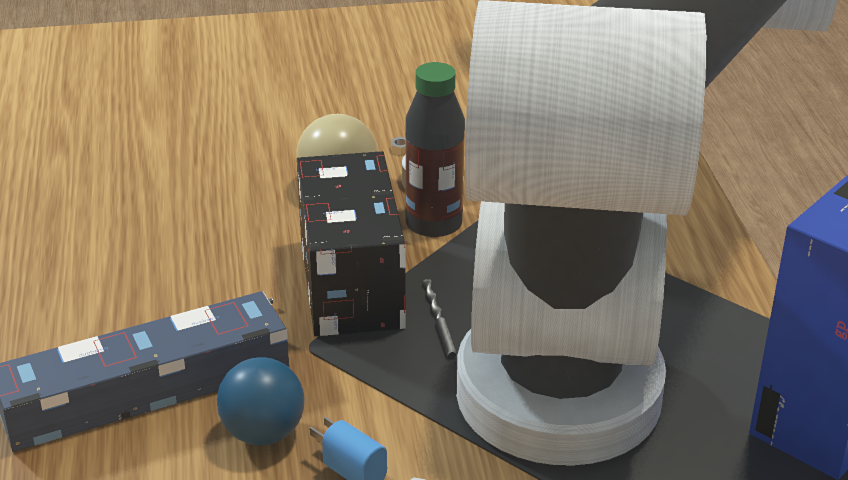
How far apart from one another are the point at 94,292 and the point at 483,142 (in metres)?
0.464

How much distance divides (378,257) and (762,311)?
11.43 inches

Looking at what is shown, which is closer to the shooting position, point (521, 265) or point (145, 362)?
point (521, 265)

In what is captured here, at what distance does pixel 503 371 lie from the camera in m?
0.951

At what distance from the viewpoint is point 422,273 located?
1096 mm

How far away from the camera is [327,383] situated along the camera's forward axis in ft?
3.269

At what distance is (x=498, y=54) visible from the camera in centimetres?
71.1

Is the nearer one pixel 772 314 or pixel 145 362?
pixel 772 314

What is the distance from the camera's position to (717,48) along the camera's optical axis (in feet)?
2.763

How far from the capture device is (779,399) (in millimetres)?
922

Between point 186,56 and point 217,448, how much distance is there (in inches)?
21.34

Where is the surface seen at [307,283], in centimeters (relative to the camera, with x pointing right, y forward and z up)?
(-8.7, 107.3, -3.2)

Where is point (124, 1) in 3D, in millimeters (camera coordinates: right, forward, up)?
(-734, 3542, 585)

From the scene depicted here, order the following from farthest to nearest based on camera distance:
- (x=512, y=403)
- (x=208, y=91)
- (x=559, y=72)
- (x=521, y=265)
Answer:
(x=208, y=91) > (x=512, y=403) > (x=521, y=265) > (x=559, y=72)

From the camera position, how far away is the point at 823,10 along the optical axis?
1.045 m

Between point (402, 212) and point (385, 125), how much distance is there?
137 mm

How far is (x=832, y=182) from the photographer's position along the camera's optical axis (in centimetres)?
289.8
